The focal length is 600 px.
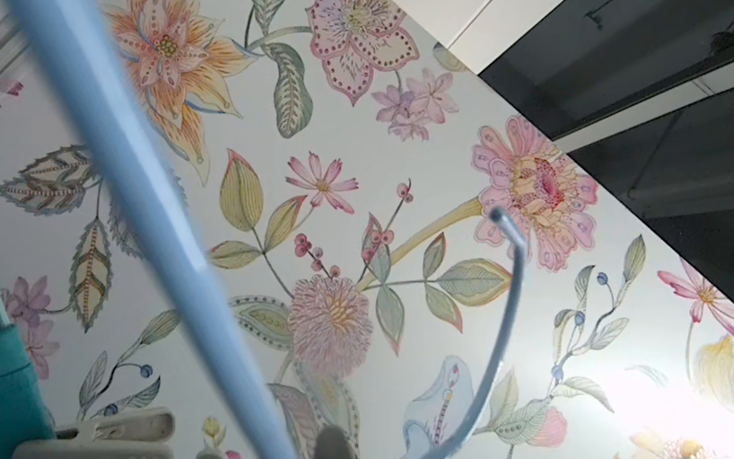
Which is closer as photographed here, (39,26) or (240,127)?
(39,26)

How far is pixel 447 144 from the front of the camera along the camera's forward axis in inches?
27.83

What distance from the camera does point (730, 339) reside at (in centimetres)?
75.4

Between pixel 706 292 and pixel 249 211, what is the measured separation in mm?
530

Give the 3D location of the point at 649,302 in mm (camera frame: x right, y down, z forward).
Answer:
(315, 69, 738)

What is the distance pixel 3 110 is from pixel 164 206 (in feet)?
2.243

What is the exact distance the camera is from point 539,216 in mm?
722

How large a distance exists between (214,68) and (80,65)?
0.652 meters

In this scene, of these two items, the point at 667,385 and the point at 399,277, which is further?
the point at 667,385

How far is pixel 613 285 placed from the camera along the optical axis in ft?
2.403

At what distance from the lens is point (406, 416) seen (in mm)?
680

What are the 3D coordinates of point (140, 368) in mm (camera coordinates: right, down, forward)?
(-235, 129, 630)

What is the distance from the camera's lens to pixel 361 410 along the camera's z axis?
2.201 feet

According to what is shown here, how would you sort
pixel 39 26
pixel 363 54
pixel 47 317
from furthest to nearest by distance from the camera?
1. pixel 363 54
2. pixel 47 317
3. pixel 39 26

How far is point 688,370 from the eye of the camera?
0.742 m

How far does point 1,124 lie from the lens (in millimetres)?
615

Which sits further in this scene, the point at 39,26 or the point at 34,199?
the point at 34,199

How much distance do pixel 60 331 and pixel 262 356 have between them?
208mm

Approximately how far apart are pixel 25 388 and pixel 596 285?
0.634 m

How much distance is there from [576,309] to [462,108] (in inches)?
9.64

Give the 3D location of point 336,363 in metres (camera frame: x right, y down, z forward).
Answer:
(-0.035, 0.126, 0.669)

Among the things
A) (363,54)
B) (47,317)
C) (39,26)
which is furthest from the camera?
(363,54)

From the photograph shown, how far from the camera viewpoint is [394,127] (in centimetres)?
69.7
